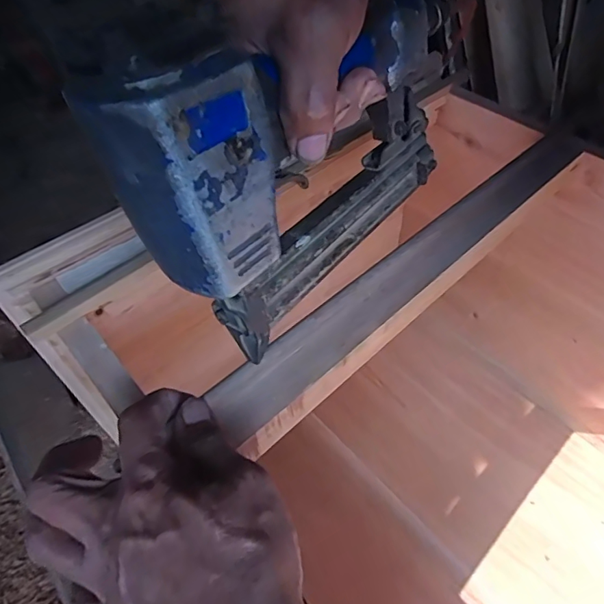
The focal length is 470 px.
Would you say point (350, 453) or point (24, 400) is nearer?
point (350, 453)

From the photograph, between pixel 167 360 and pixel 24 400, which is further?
pixel 24 400

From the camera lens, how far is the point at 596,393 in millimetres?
581

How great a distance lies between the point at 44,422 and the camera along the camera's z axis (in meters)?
0.925

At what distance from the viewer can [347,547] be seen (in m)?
0.574

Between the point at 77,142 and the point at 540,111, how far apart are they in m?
2.162

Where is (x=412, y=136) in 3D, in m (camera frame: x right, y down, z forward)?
(0.080, -0.119, 0.321)

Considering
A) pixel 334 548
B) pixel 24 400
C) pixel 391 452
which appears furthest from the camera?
pixel 24 400

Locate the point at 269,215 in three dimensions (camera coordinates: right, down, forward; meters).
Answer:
(-0.013, -0.038, 0.198)

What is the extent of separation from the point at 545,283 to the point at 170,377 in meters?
0.437

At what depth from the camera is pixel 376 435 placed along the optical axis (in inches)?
25.01

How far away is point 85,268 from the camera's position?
343mm

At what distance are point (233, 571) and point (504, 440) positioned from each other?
1.862ft

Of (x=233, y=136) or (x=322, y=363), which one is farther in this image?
(x=322, y=363)

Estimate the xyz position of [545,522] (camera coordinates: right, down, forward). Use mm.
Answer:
(306, 273, 588)

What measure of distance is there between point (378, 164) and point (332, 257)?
7.5cm

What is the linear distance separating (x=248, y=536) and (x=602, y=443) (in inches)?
24.20

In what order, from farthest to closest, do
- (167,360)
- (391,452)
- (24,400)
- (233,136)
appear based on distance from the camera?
(24,400) → (391,452) → (167,360) → (233,136)

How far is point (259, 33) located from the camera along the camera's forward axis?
18.6 cm

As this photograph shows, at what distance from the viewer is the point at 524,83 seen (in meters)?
2.017

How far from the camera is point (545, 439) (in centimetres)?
64.9

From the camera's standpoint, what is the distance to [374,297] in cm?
31.4

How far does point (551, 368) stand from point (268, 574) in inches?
21.99
